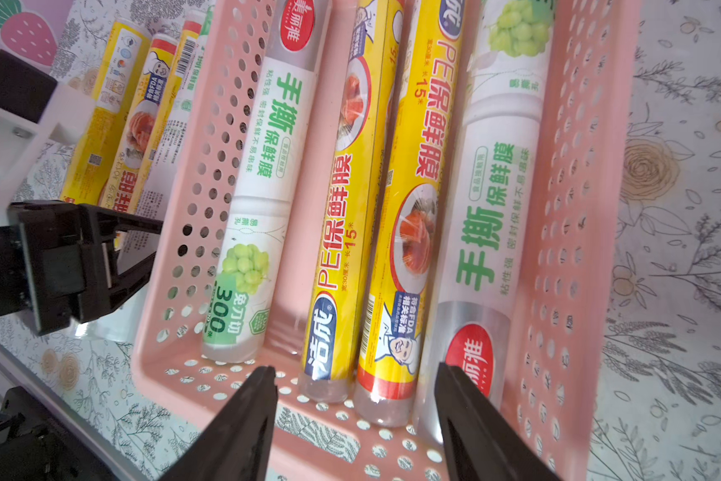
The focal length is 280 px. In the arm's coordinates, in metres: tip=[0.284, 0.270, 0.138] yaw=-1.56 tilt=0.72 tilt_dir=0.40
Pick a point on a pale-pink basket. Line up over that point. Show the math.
Pale-pink basket: at (563, 291)
Where the gripper would land: (400, 337)
Error right in the picture ≈ 0.087 m
Error up in the picture ≈ 0.029 m
Picture right, in the arm's axes = (cos(yaw), sin(yaw)) = (cos(-1.56), sin(-1.56)) = (0.011, -1.000)
Picture up, in the arm's axes = (-sin(yaw), cos(yaw)) = (1.000, 0.011)
Move = error right · picture right + error up · picture up = 0.087 · (0.011, -1.000) + 0.029 · (1.000, 0.011) = (0.030, -0.087) m
Goal = tip + move = (0.284, 0.270) + (0.030, -0.087) = (0.314, 0.183) m
Length of the move = √(0.030² + (-0.087)²) = 0.092 m
Already lined up (within 0.02 m)? 0.092 ≥ 0.02, so no
